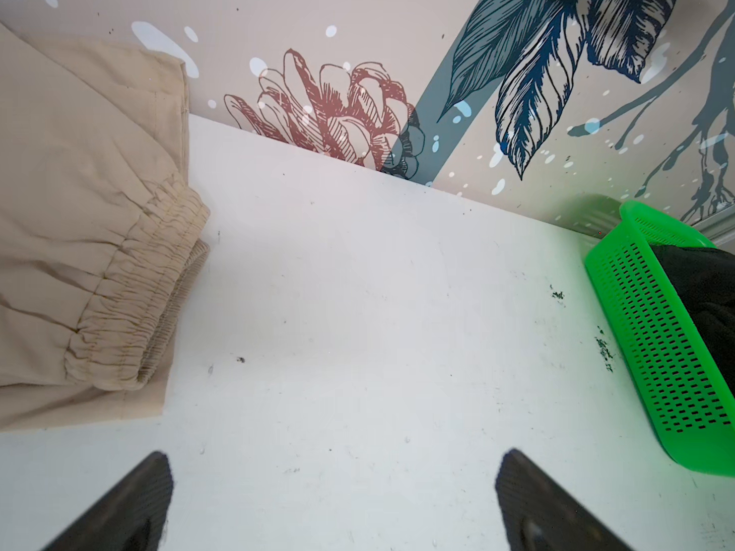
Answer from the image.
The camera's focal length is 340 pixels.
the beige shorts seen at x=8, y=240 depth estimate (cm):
19
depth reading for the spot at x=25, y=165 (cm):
21
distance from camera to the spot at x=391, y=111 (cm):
43
